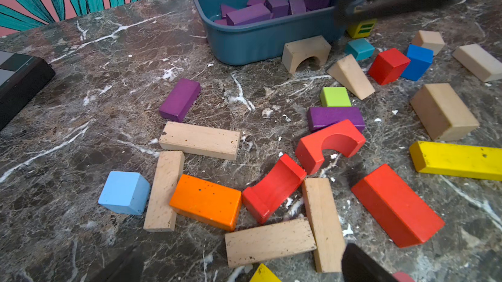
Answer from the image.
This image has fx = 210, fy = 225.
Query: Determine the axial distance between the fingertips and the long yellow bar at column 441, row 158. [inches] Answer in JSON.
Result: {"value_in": 4.6}
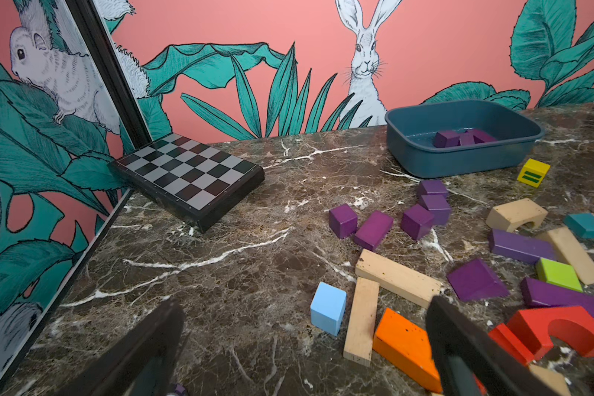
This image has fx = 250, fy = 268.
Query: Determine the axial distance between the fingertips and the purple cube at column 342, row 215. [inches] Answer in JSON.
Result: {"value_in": 8.5}
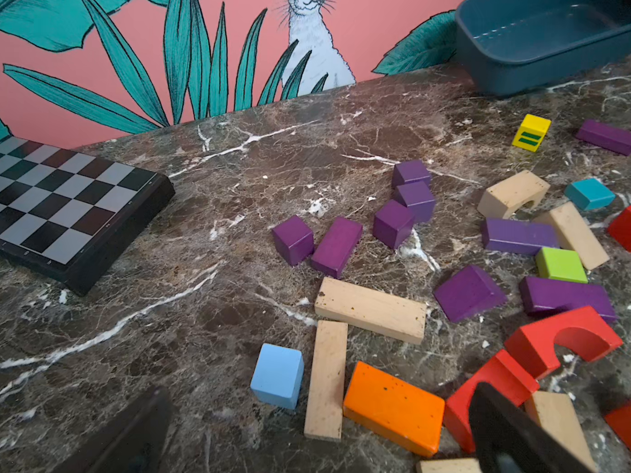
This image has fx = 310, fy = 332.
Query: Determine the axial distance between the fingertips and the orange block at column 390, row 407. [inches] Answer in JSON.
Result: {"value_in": 2.4}
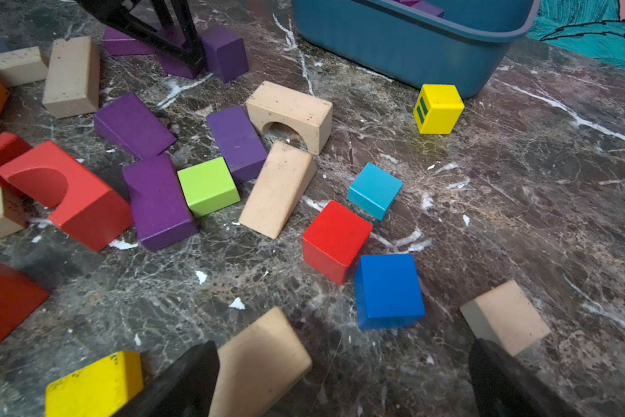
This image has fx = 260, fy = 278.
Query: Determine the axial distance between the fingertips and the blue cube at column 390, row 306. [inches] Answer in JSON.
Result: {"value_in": 1.2}
